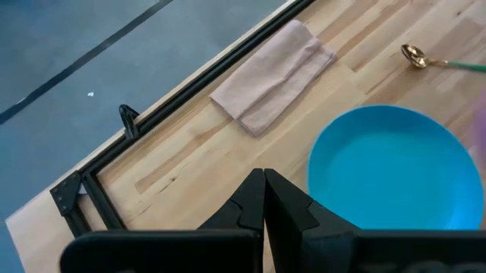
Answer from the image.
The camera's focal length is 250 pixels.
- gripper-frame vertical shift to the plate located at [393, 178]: Down 5.8 in.
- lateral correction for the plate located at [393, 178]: Right.
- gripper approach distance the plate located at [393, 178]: 10.5 in.
